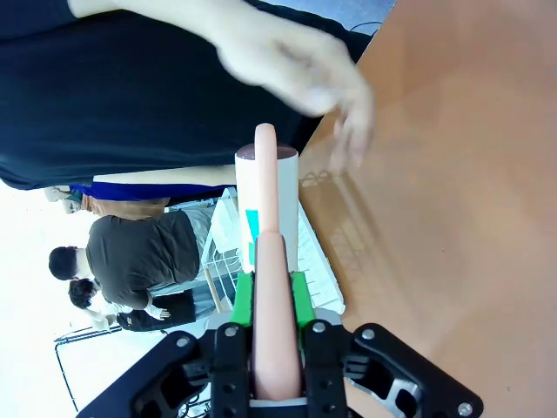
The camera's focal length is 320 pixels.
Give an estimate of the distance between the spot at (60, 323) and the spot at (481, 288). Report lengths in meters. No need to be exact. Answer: 4.59 meters.
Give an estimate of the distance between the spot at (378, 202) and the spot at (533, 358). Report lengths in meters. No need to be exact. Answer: 0.32 meters.
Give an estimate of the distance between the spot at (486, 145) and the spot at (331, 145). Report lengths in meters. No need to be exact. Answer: 0.29 meters.
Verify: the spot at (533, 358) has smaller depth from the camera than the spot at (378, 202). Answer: Yes.
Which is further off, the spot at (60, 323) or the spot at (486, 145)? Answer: The spot at (60, 323).
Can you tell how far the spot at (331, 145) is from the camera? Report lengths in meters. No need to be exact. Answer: 0.54 meters.
